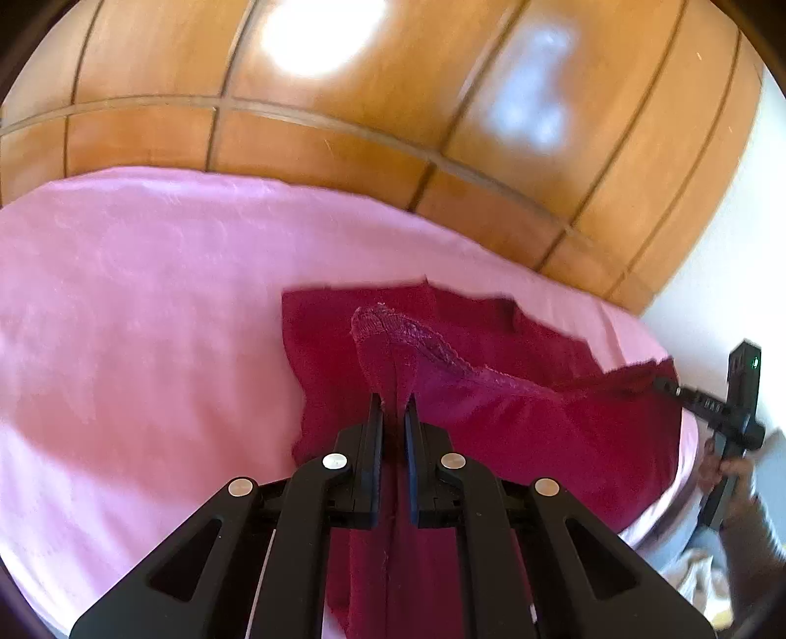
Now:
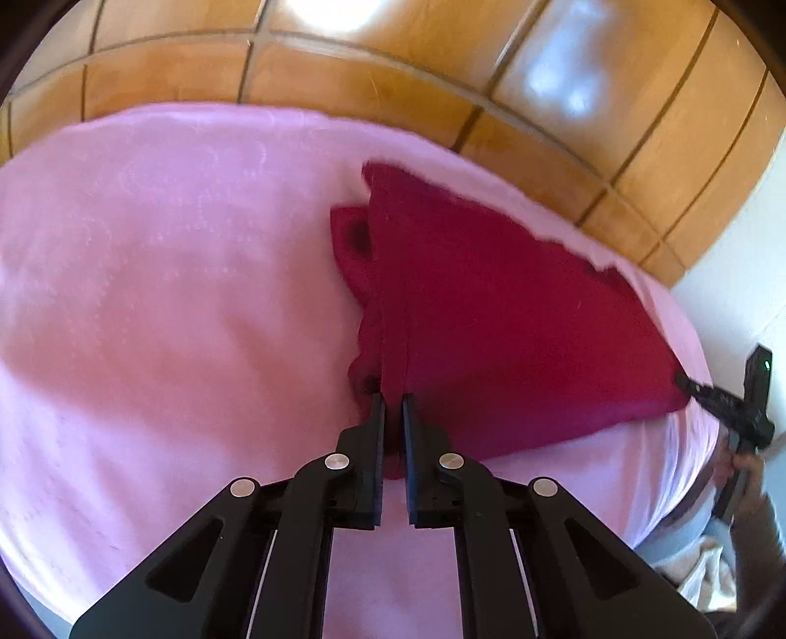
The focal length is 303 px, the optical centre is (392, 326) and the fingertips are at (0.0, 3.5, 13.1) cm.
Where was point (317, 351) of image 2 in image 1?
[267, 432]
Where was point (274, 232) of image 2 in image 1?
[233, 320]
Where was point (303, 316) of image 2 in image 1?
[258, 401]
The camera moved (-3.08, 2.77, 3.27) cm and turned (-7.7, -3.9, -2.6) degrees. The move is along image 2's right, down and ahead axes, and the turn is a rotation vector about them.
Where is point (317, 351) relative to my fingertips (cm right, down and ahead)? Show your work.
Same point in image 1: (267, 432)
Lens distortion: too large to triangulate
Depth by eye ≈ 16.5 cm
Right of the camera = (x − centre x) × depth / focal length = (317 − 392) × 16.5 / 303 = -4.1 cm
Down from the camera = (y − centre y) × depth / focal length = (351 − 326) × 16.5 / 303 = 1.4 cm
From the fingertips = (right, down, depth) − fingertips = (-4.1, 1.4, 16.5) − (0.0, 3.5, 13.1) = (-4.1, -2.1, 3.4) cm
If I closed now, would that point be between the fingertips? no
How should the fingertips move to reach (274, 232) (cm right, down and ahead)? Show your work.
Same point in image 1: (233, 320)
Lens distortion: too large to triangulate
Depth by eye ≈ 20.5 cm
Right of the camera ≈ -8.7 cm
Down from the camera ≈ -7.0 cm
From the fingertips = (right, down, depth) − fingertips = (-8.7, -7.0, 20.5) − (0.0, 3.5, 13.1) = (-8.7, -10.5, 7.4) cm
If I closed now, would that point be between the fingertips? no
